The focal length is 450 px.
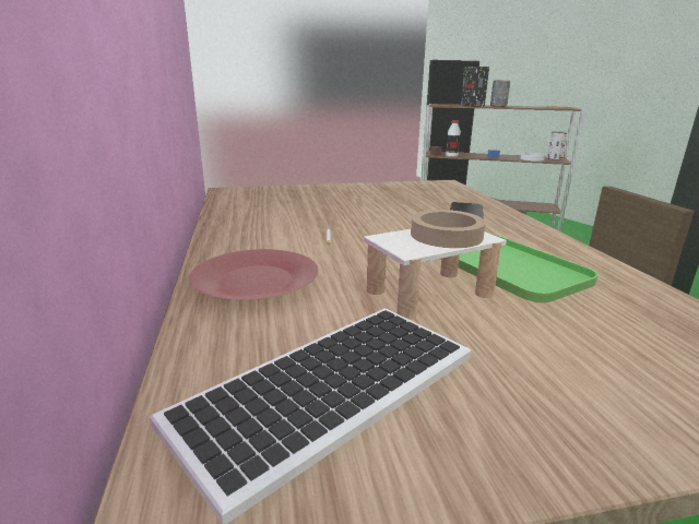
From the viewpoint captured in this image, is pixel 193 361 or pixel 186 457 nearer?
pixel 186 457

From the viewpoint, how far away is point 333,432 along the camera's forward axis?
37.4cm

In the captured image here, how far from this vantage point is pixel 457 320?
0.580 meters

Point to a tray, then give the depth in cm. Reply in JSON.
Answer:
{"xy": [533, 273], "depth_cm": 71.7}

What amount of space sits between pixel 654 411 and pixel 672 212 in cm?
154.2

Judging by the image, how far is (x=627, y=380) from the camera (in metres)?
0.467

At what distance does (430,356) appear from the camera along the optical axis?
1.554 ft

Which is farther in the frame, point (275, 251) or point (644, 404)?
point (275, 251)

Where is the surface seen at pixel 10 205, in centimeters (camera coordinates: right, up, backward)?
(-19.3, 3.2, -25.5)

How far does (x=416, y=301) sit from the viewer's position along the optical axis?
0.576 metres

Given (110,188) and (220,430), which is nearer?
(220,430)

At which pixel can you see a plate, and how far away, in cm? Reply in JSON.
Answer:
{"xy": [253, 274], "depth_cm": 69.7}

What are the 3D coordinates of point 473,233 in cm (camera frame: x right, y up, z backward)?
(16.2, 3.8, -58.6)

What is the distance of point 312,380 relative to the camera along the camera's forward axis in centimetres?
43.3

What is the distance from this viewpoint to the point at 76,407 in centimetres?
32.5

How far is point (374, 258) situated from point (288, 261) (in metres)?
0.169

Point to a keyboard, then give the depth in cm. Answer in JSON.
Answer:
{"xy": [300, 407], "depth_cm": 40.2}

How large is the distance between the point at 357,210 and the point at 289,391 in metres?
0.693

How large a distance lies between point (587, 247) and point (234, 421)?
28.86 inches

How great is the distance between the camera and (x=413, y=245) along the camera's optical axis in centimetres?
59.6
